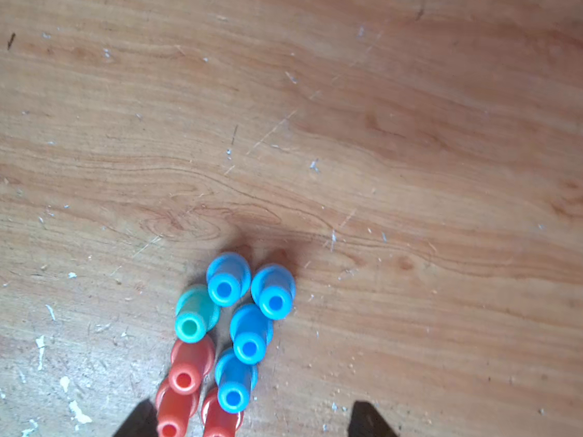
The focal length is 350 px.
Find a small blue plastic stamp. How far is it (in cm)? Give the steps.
Location: (229, 273)
Edges: (211, 262), (244, 295)
Size in the image = √((244 - 211)² + (295 - 262)²) = 47 px
Actual size ≈ 2.6 cm
Distance = focal length × actual size / size in the image = 350 × 2.6 / 47 = 19.4 cm
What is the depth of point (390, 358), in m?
0.220
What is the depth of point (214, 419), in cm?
19.5
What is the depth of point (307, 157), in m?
0.210
